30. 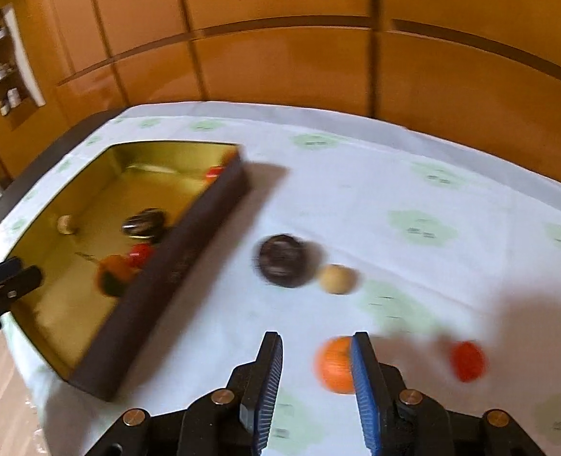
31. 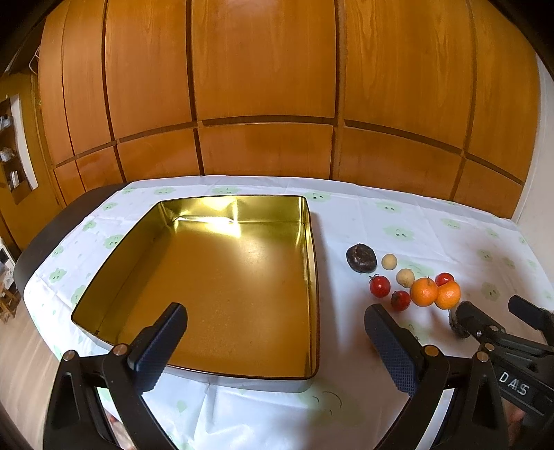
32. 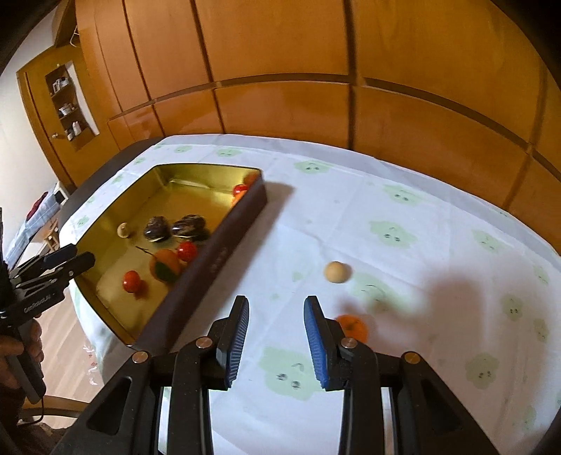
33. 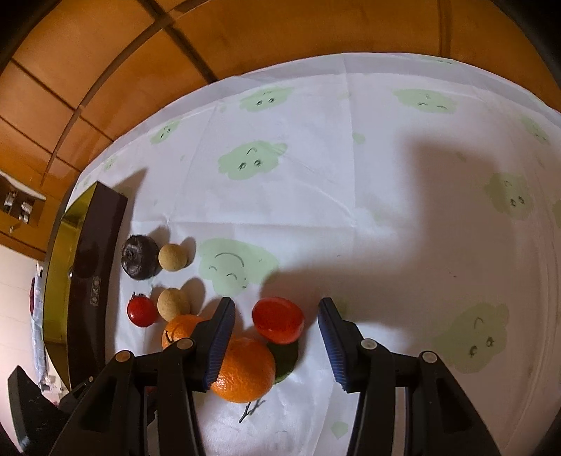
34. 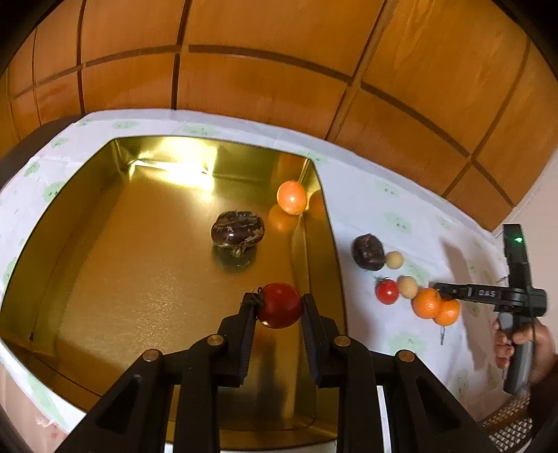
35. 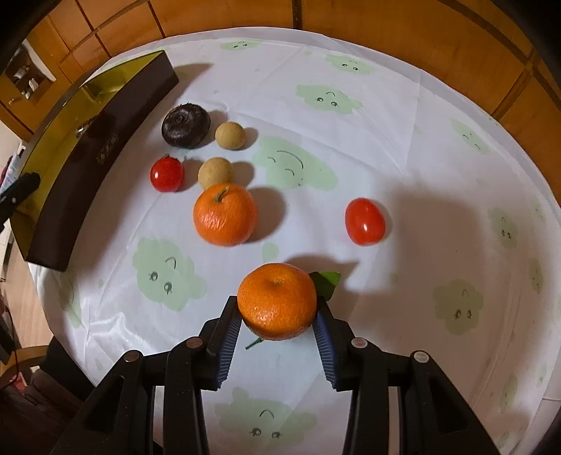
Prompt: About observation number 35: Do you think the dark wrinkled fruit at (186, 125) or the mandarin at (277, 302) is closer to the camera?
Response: The mandarin.

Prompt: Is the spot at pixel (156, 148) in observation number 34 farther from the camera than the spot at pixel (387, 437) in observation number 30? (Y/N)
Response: Y.

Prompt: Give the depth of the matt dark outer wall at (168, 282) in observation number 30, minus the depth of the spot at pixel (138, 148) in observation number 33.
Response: -0.053 m.

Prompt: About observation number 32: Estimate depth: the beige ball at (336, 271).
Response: 0.223 m.

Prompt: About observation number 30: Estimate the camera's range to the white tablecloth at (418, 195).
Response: 0.298 m.

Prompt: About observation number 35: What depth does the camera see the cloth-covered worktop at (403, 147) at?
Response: 0.158 m.

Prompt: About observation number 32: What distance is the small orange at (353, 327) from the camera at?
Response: 0.168 m.

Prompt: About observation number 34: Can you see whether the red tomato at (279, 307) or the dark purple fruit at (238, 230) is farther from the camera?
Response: The dark purple fruit.

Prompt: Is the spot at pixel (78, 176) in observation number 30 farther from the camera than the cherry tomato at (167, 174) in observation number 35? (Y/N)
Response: Y.

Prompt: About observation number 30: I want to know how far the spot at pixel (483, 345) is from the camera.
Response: 0.178 m.

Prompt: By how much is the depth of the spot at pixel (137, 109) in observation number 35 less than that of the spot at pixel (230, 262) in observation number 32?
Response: 0.100 m.

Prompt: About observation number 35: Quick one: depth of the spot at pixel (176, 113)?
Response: 0.150 m.

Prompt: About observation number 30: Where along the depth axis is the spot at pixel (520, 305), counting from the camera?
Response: 0.190 m.

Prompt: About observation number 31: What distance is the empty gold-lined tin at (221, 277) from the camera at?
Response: 0.278 m.

